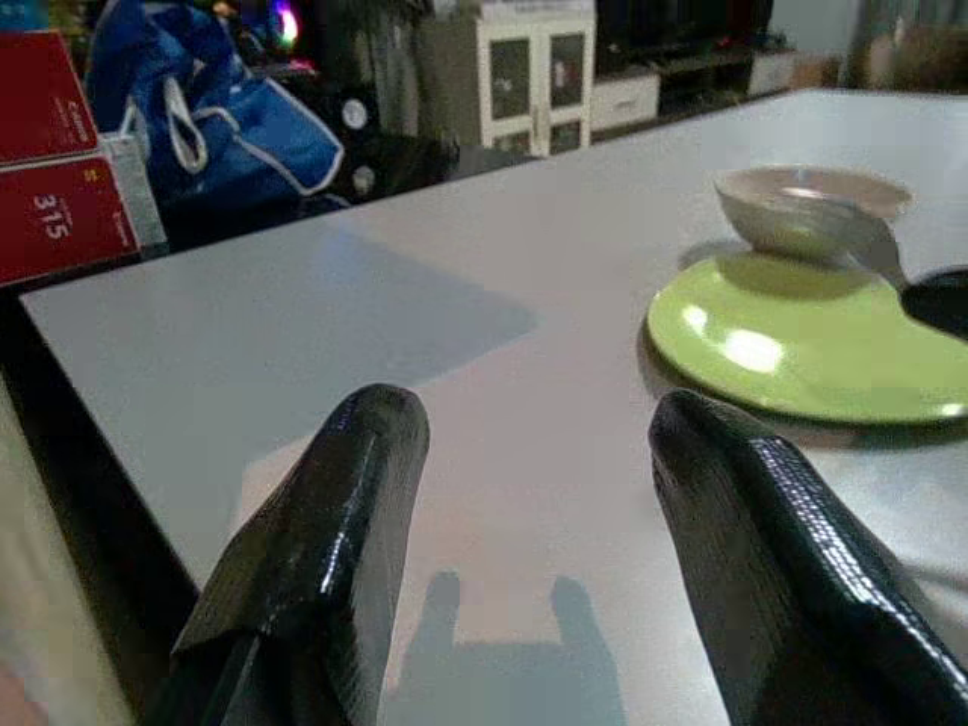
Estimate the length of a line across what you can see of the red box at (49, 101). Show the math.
Physical size ≈ 10.6 cm
Edges: (49, 32), (49, 156)
Apparent size = 156 - 32 = 124 px
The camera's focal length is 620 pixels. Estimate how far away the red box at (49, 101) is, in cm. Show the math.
Depth = focal length × physical size / apparent size = 620 × 10.6 / 124 = 53.0 cm
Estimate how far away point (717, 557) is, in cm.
7.9
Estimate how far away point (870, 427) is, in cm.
32.8
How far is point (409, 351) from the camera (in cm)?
43.0
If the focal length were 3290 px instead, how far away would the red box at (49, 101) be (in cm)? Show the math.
Depth = focal length × physical size / apparent size = 3290 × 10.6 / 124 = 281.2 cm
